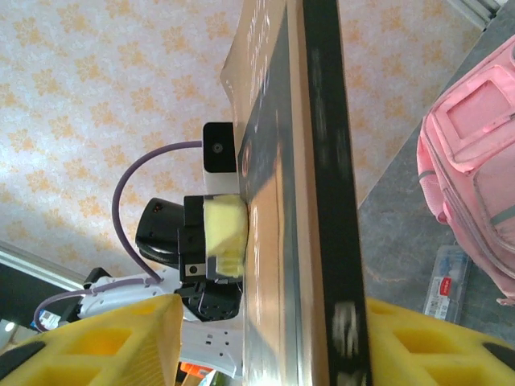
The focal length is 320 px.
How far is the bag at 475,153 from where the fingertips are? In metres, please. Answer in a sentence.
I'd put it at 0.417 meters.

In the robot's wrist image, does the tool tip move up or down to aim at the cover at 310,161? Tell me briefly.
Up, as the camera sees it.

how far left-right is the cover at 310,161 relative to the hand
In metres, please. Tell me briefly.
Estimate: 0.010 meters to the right.

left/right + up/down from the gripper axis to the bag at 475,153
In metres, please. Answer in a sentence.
Move 0.273 meters to the right and 0.060 meters down.

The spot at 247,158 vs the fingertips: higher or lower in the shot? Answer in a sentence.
The spot at 247,158 is higher in the shot.

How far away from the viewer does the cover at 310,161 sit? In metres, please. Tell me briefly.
0.064 meters from the camera.

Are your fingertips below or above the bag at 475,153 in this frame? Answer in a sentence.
The fingertips appear below the bag at 475,153 in the frame.

